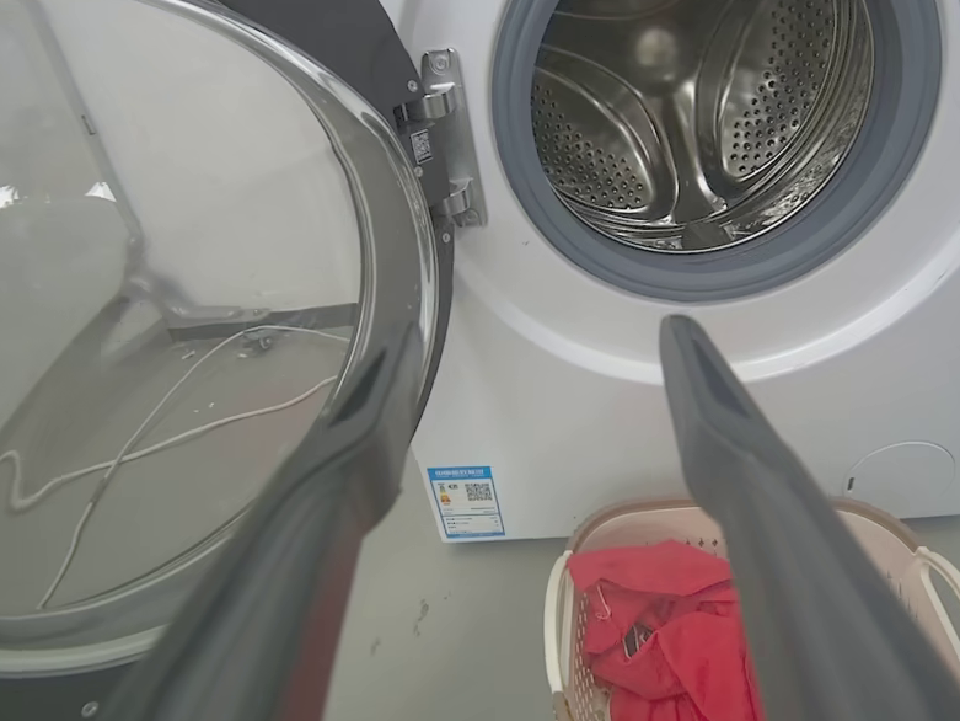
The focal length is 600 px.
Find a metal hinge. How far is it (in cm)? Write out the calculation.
Pixel: (433, 117)
Opposite edges: (422, 56), (453, 225)
Size in the image = √((453 − 422)² + (225 − 56)²) = 172 px
True size ≈ 13.0 cm
Depth = focal length × true size ÷ size in the image = 600 × 13.0 ÷ 172 = 45.3 cm
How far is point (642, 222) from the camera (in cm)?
53.2
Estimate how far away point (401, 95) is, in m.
0.402
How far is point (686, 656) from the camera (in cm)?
46.6
